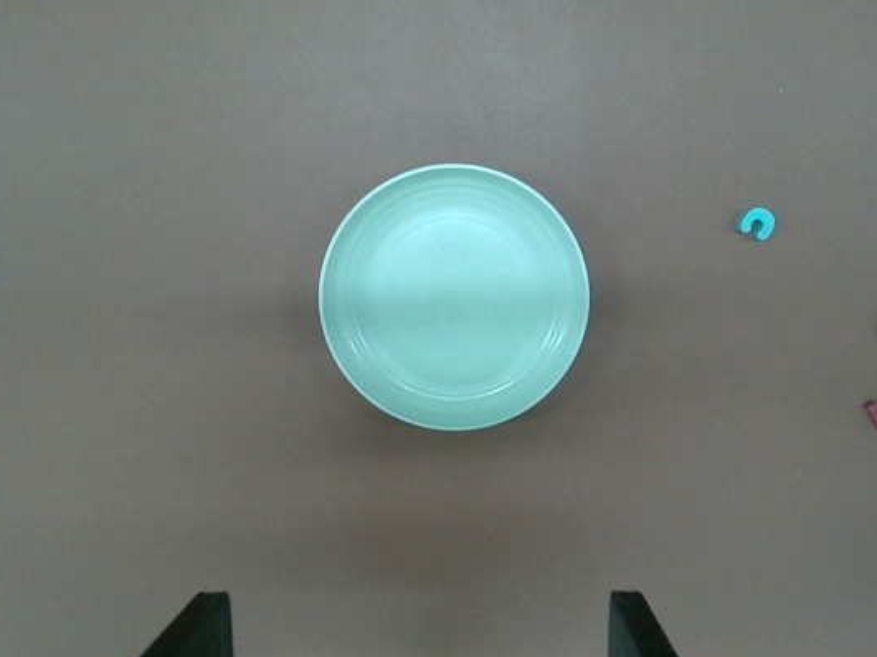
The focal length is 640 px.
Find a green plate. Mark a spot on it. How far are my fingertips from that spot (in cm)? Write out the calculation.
Where the fingertips would meet: pixel (422, 605), depth ≈ 16.4 cm
Green plate: pixel (455, 286), depth ≈ 48.5 cm
Ahead = object depth - fingertip depth = 48.5 - 16.4 = 32.1 cm
Right of the fingertips ≈ 0.5 cm
Down from the fingertips ≈ -12.1 cm
Distance = sqrt(ahead^2 + right^2 + down^2) = sqrt(32.1^2 + 0.5^2 + (-12.1)^2) = 34.3 cm
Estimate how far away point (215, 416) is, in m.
0.517
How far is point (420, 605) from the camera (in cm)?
56.9
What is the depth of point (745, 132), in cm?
46.0
